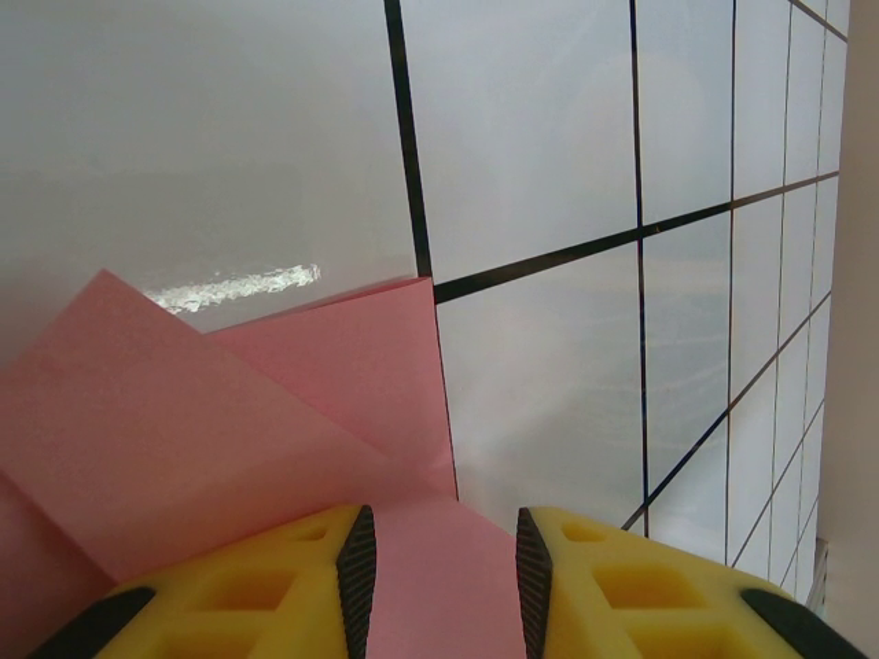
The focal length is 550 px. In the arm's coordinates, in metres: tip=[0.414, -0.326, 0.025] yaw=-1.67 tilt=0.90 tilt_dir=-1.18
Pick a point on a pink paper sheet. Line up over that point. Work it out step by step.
Pink paper sheet: at (160, 452)
Going straight down, the gripper lands at: (387, 507)
Error right in the image ≈ -0.041 m
Error up in the image ≈ 0.021 m
Image right, in the arm's axes = (cos(yaw), sin(yaw)) = (cos(-1.67), sin(-1.67)) = (-0.099, -0.995)
Image up, in the arm's axes = (-sin(yaw), cos(yaw)) = (0.995, -0.099)
Move = error right × image right + error up × image up = -0.041 × (-0.099, -0.995) + 0.021 × (0.995, -0.099) = (0.025, 0.039) m
New position = tip + move = (0.414, -0.326) + (0.025, 0.039) = (0.439, -0.287) m
Length of the move = √(0.025² + 0.039²) = 0.046 m
Lined up already (within 0.02 m)? 0.046 ≥ 0.02, so no
